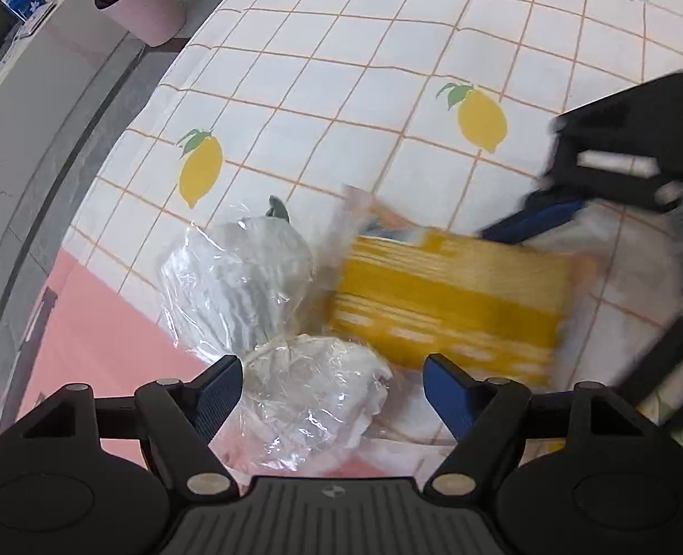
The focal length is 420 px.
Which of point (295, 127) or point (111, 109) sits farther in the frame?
point (111, 109)

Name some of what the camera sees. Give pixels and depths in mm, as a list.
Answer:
- lemon-print worktop (387, 75): 237 mm

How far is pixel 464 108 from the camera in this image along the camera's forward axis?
0.701 feet

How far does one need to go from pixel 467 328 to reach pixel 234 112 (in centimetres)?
21.2

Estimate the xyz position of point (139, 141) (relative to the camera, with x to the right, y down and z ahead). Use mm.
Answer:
(-159, -106, 292)

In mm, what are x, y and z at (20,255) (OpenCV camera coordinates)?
(-997, -58, 1025)

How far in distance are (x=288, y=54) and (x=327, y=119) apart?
0.08 meters

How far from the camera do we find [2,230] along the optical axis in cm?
107.8

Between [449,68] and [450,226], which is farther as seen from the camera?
[449,68]

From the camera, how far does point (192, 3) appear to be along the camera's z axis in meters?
1.10

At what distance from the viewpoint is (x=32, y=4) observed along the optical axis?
94.8cm

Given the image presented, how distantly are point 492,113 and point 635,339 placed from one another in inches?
5.45

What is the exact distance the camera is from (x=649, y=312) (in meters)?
0.15

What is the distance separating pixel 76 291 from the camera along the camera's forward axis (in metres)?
0.27

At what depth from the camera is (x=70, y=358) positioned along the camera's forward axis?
25.5 cm

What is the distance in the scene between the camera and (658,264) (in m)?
0.16

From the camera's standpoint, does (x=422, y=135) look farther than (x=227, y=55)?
No

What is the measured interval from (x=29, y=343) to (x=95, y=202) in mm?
132
